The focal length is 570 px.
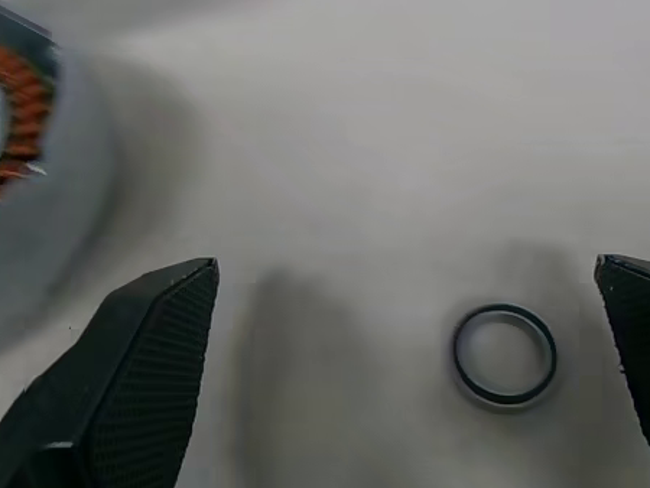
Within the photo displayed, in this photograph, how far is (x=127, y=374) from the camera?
0.210 ft

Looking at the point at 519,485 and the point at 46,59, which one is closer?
the point at 519,485

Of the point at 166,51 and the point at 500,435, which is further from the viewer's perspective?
the point at 166,51

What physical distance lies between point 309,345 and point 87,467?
5.8 cm

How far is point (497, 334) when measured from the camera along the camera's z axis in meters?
0.108

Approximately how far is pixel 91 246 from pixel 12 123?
31 millimetres

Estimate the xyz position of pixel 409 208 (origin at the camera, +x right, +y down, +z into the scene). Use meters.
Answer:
(0.018, -0.008, 0.124)

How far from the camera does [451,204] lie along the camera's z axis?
0.403 ft

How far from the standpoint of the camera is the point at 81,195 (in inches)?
4.70

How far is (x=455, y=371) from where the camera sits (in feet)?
0.347

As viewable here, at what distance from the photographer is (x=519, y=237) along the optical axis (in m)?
0.117

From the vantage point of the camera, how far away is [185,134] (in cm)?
14.1

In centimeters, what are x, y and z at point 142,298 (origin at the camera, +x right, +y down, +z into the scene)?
(-2.4, 0.7, 7.6)

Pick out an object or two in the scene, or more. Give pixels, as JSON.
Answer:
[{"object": "small dark ring", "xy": [506, 357]}]

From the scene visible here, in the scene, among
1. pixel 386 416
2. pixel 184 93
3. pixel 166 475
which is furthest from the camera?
pixel 184 93

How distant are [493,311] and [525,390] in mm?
16

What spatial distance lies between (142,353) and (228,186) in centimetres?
6.8

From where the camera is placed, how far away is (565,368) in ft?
0.337
